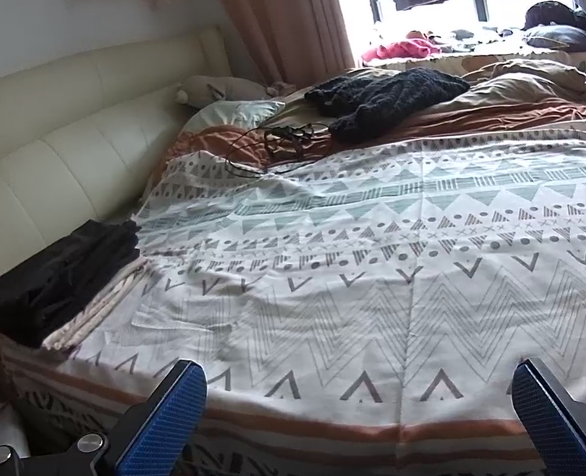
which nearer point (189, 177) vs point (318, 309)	point (318, 309)
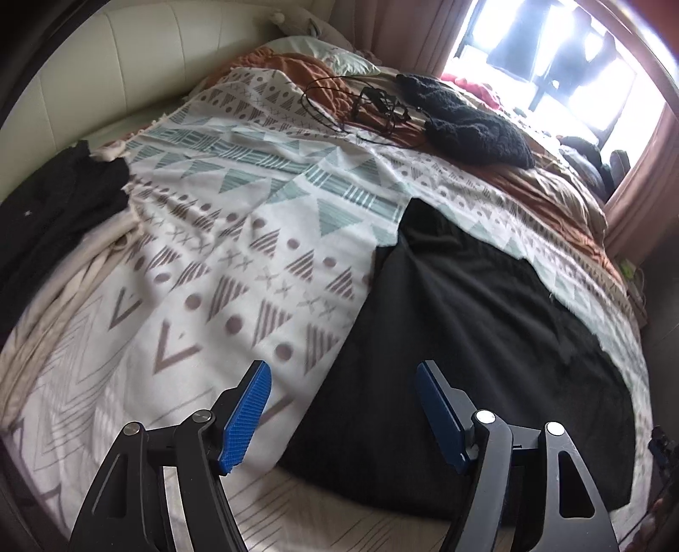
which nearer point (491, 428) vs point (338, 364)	point (491, 428)
